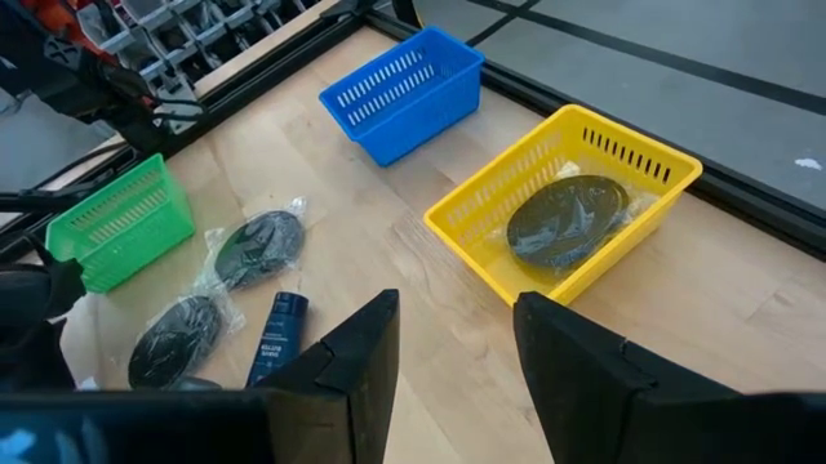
Query: How much approach distance remains between the fingertips and the dark blue shave butter tube?
Result: ~179 mm
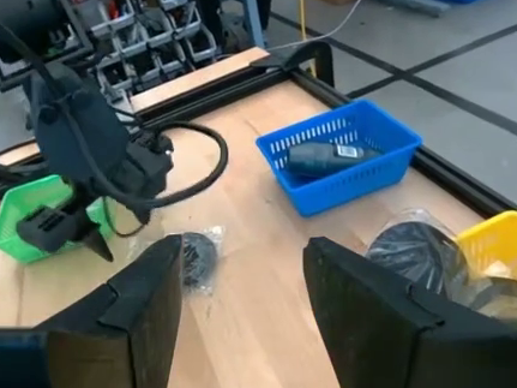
Query: How much approach distance remains between the fingertips and the yellow tray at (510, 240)?
Result: ~186 mm
